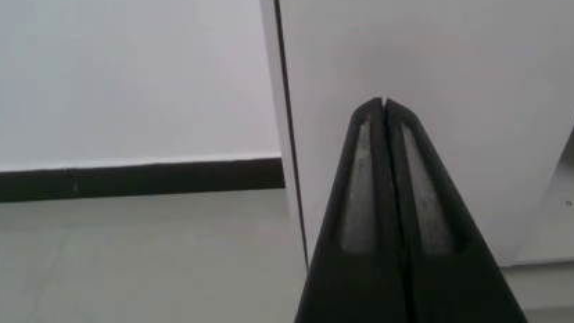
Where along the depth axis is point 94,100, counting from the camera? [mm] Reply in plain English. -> The estimated depth of point 94,100 from the camera is 624 millimeters.
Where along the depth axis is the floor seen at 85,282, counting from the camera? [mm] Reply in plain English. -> The estimated depth of the floor seen at 85,282 from the camera is 651 millimeters.
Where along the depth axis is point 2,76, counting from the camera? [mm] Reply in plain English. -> The estimated depth of point 2,76 from the camera is 603 millimeters.
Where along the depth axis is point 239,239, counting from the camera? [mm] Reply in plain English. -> The estimated depth of point 239,239 from the camera is 666 millimeters.
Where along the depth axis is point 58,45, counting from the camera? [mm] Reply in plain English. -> The estimated depth of point 58,45 from the camera is 568 millimeters.
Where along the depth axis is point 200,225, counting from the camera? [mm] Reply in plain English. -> The estimated depth of point 200,225 from the camera is 688 millimeters.
